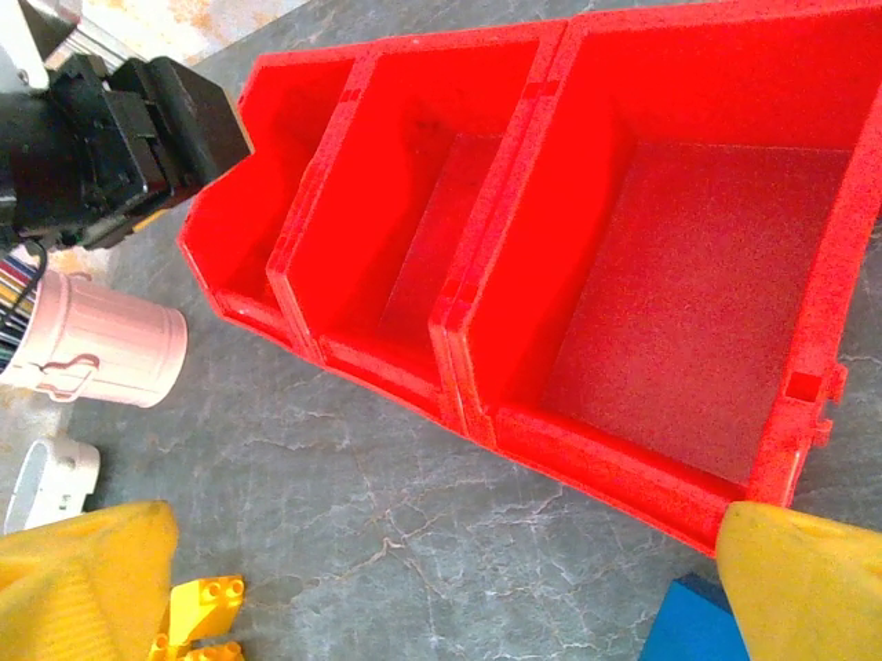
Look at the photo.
(1) Which side of the yellow brick at 200,606 is its far side from the gripper, left or right, as the camera sees it?
Solution: Left
(2) If a spotlight crossed the photo starting at the left edge, would it light the blue brick at 696,627 after or before lighting the centre?
Solution: After
(3) If the image is cropped to the columns between its right edge and the yellow brick at 200,606's center, is the blue brick at 696,627's center inside the crop?
Solution: Yes
(4) Which of the yellow brick at 200,606 or the blue brick at 696,627 could a straight wire from the camera reach only using the longer length?
Solution: The yellow brick
(5) Someone ordered these by distance from the lens, farthest first: the blue brick at 696,627, then the yellow brick at 200,606. Is that wrong or correct?
Solution: Wrong
